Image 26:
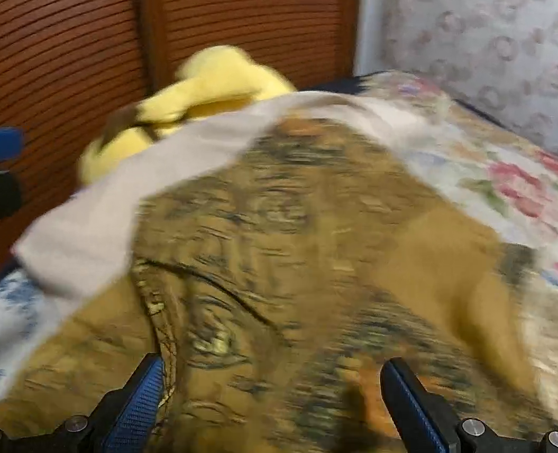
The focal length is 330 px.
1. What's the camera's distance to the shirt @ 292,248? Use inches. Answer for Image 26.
6.2 inches
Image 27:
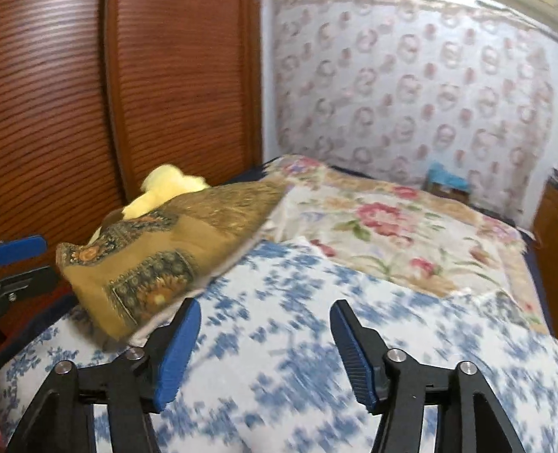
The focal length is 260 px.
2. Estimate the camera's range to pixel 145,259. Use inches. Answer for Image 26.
5.6 inches
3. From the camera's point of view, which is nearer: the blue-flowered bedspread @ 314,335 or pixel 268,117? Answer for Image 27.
The blue-flowered bedspread @ 314,335
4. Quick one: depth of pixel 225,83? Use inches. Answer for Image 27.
40.2 inches
